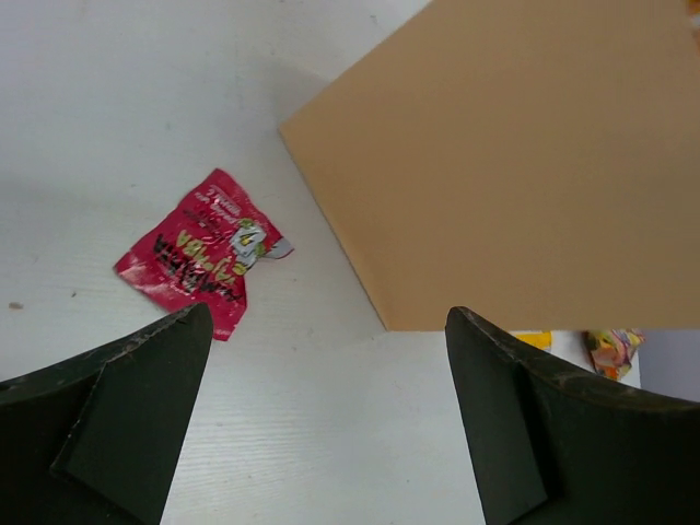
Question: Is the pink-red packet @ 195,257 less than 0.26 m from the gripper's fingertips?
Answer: yes

